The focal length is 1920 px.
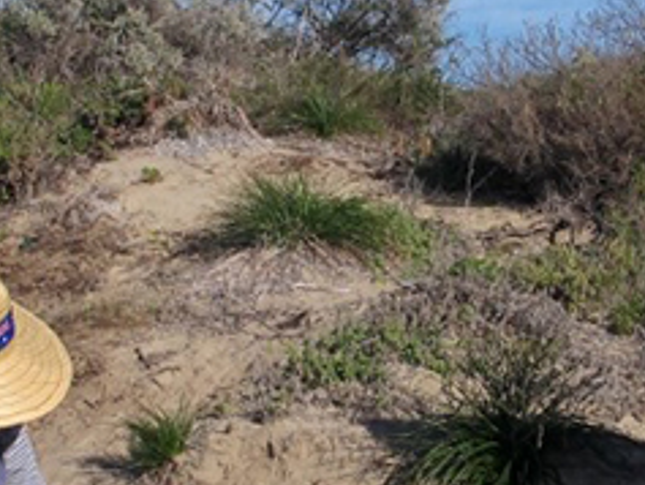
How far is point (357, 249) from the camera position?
9449 millimetres

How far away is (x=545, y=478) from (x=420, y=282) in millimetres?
2029

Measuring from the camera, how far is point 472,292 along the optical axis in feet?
27.2

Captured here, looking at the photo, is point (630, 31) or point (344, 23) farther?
point (344, 23)

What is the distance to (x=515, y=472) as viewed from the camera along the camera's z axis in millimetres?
6623

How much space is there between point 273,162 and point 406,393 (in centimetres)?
458

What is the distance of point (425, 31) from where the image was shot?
715 inches

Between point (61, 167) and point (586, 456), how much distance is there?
5.78m

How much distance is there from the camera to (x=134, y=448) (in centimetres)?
751

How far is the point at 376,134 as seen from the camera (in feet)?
42.1

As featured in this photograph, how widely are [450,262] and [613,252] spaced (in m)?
0.73

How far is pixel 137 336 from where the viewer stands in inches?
351

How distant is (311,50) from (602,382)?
1022 cm

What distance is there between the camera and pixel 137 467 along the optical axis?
7493 millimetres

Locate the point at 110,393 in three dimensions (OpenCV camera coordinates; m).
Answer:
(-0.93, 0.66, 8.36)

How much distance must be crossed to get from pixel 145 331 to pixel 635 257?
2.26 meters

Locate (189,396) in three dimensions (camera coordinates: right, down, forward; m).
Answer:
(-0.57, 0.65, 8.14)

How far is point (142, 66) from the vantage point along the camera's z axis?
49.4 ft

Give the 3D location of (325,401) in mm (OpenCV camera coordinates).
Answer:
(10, 635, 7657)

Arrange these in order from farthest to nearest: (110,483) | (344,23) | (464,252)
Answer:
(344,23), (464,252), (110,483)

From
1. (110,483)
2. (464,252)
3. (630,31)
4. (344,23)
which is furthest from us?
(344,23)

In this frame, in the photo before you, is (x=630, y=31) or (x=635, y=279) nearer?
(x=635, y=279)

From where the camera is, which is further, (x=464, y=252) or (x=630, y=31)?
(x=630, y=31)
